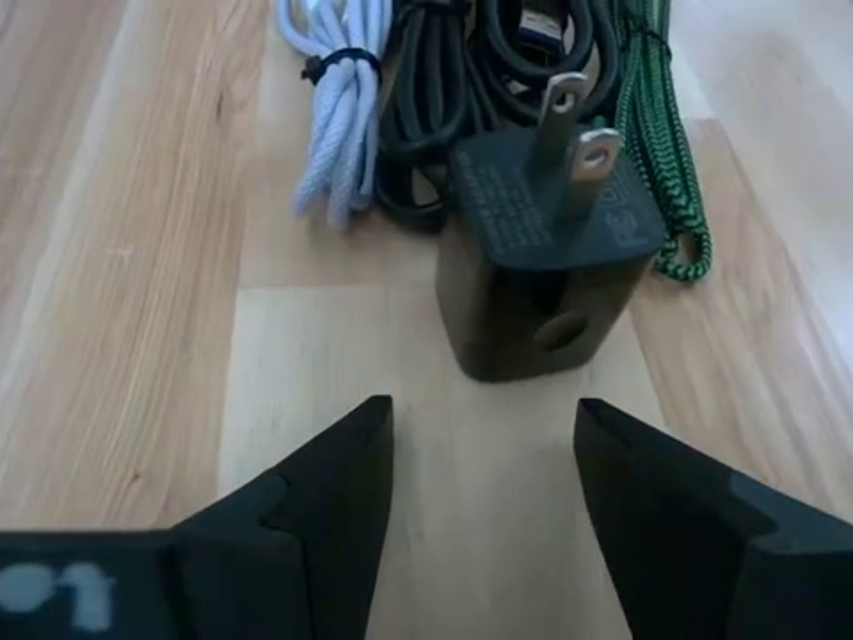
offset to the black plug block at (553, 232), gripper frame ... 0.9 cm right, 3.7 cm up, 0.1 cm back
